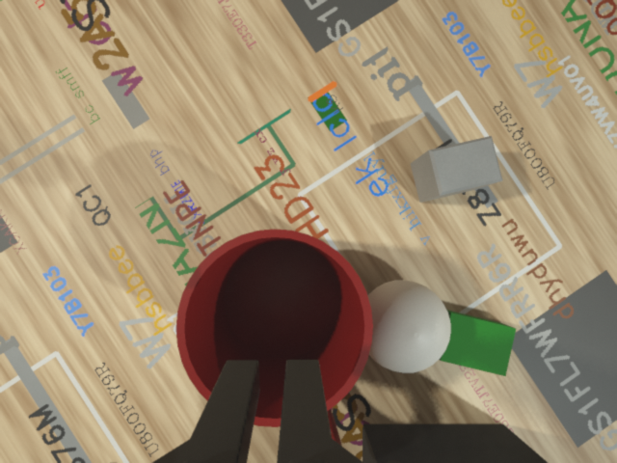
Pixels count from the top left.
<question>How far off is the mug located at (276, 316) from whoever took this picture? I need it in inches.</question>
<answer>around 8.4 inches</answer>
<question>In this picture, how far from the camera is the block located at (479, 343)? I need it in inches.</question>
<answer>around 8.1 inches</answer>
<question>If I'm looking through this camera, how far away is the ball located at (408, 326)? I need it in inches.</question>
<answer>around 6.9 inches</answer>
